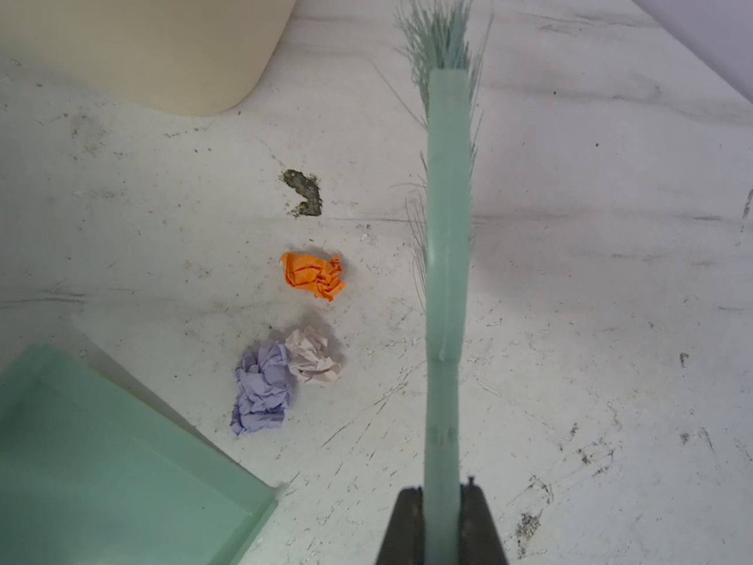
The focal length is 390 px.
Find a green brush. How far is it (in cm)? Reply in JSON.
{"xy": [446, 219], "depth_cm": 8.9}
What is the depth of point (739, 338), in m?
0.319
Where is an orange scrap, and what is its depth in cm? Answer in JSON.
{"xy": [312, 275], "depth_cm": 23.8}
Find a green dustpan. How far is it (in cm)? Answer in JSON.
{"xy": [53, 489], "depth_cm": 20.6}
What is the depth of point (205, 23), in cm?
17.2
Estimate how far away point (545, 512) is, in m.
0.268
